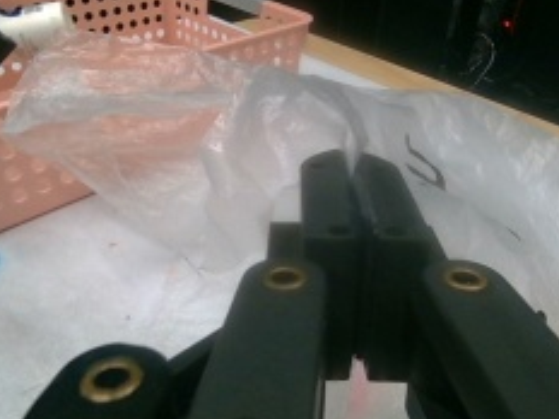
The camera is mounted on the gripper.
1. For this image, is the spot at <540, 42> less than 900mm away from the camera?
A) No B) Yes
A
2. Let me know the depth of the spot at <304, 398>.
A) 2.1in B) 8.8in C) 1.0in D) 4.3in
A
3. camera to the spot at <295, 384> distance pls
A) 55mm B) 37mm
A
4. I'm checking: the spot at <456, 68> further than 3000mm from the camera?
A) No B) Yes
A
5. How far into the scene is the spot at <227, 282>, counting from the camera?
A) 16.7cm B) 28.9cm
B
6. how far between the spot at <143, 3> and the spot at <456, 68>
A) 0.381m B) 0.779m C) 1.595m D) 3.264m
C
